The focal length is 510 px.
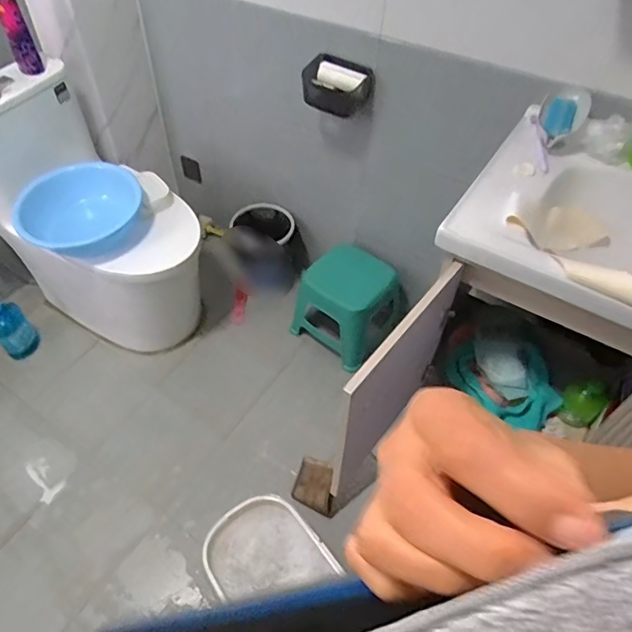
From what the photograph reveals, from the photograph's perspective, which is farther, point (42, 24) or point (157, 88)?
point (157, 88)

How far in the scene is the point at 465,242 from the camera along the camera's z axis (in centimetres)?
86.7

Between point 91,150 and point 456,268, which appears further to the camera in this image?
point 91,150

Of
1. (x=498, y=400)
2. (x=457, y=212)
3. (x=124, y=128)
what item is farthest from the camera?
(x=124, y=128)

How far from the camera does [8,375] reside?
1.457 meters

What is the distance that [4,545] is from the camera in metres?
1.174

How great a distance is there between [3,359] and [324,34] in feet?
4.178

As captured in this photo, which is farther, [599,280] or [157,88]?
[157,88]

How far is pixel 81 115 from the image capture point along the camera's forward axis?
137.0 cm

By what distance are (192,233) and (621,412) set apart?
102.6cm

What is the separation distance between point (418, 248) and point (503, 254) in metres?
0.619

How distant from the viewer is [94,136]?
1.510m

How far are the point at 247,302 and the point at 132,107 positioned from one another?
690 millimetres

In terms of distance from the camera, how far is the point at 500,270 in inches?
34.23

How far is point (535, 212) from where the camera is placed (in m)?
0.956

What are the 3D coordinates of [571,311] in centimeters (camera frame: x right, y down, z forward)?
(40.6, -0.6, 85.2)

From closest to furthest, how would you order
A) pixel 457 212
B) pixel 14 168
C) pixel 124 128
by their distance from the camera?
pixel 457 212 < pixel 14 168 < pixel 124 128

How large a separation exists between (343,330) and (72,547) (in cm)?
90.6

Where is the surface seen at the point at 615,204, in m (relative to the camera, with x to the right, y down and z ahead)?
(0.544, -0.203, 0.987)

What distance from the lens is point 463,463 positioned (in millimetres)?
164

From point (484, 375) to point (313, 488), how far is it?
510 mm

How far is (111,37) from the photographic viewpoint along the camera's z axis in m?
1.394

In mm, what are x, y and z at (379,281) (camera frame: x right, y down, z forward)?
(173, -93, 1434)
